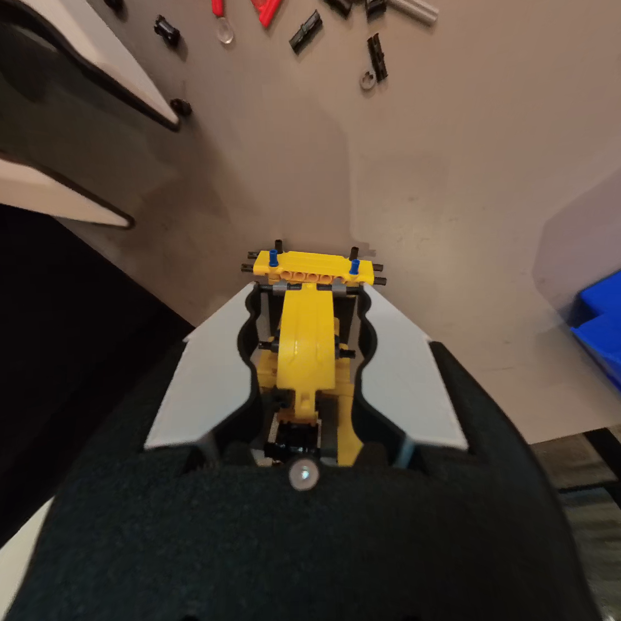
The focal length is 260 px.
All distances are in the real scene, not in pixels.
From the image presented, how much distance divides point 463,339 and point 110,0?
0.28m

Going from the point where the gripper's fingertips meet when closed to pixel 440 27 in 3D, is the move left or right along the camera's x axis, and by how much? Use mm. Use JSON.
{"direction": "right", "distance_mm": 57}

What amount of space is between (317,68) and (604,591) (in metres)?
5.40

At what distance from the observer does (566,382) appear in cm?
22.7

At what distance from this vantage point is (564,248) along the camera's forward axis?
0.535 ft

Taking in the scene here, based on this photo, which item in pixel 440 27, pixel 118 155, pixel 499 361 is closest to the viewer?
pixel 440 27

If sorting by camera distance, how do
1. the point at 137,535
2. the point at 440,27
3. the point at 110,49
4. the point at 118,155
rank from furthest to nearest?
1. the point at 118,155
2. the point at 440,27
3. the point at 110,49
4. the point at 137,535

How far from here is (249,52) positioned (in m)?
0.12

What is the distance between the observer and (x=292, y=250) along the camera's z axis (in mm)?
181

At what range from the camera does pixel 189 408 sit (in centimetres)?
6.9

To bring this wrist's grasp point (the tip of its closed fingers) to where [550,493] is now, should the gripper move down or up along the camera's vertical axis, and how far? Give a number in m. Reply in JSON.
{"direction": "down", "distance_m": 0.052}

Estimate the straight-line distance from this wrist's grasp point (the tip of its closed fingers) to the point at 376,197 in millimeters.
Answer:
67

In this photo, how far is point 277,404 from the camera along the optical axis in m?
0.14

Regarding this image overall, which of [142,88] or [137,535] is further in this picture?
[142,88]

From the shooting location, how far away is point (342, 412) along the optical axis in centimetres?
14.1

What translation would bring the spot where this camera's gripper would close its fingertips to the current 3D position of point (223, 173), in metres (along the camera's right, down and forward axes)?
(-0.052, -0.068, 0.004)

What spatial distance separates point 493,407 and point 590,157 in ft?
0.52

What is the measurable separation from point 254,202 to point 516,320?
8.17 inches

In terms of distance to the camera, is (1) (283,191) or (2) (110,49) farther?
(1) (283,191)

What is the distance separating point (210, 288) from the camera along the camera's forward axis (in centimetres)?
20.6

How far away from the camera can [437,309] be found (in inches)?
7.80

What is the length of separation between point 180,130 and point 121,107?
3.2 cm

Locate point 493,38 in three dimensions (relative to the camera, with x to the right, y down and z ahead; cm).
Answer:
(8.0, -11.9, 11.4)

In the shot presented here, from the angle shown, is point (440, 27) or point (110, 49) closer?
point (110, 49)

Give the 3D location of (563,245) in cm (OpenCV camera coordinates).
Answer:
(15.7, -4.1, 16.2)

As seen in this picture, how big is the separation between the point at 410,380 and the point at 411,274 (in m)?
0.12

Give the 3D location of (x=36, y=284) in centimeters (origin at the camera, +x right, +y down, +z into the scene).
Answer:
(-18.3, -1.7, 17.4)
